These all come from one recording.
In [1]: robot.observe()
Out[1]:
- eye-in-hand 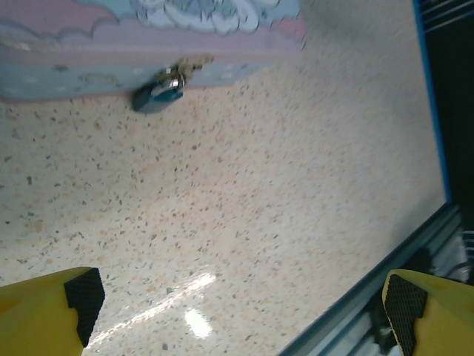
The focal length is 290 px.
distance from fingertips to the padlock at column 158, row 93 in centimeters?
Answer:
Estimated at 12.0 centimeters.
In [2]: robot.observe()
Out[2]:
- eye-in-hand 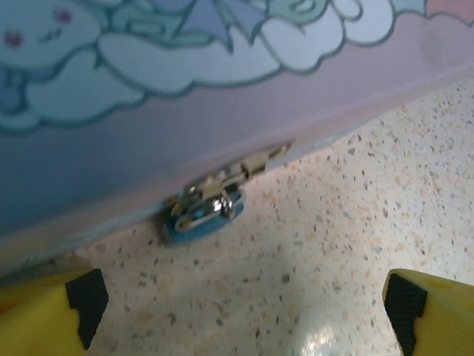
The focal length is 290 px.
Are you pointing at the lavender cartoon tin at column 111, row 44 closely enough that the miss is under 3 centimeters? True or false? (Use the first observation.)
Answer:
false
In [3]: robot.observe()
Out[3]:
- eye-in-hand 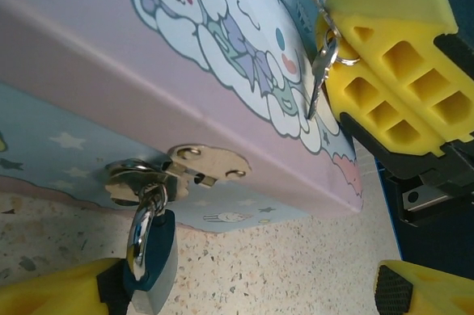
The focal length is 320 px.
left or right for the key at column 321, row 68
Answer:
The answer is right.
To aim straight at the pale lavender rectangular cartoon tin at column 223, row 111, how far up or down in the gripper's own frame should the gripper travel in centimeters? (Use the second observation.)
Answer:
Shift 6.2 centimeters up to line up.
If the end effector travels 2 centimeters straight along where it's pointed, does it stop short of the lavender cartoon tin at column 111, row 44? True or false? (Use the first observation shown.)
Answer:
true
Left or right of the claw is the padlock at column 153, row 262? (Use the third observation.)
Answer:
Left, as far as I can tell.
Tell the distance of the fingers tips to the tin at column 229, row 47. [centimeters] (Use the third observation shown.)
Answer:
I'd put it at 6.4 centimeters.
